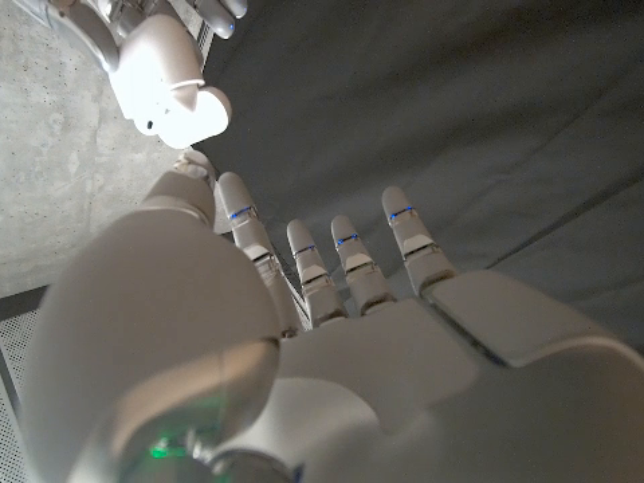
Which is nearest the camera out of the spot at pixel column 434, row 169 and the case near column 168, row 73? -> The case near column 168, row 73.
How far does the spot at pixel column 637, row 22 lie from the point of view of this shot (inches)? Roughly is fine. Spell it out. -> Thirteen inches.
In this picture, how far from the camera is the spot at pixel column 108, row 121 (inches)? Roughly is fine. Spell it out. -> Thirty inches.
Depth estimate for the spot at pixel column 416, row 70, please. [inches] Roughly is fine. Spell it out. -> Nineteen inches.
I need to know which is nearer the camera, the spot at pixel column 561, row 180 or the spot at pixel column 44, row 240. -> The spot at pixel column 561, row 180.
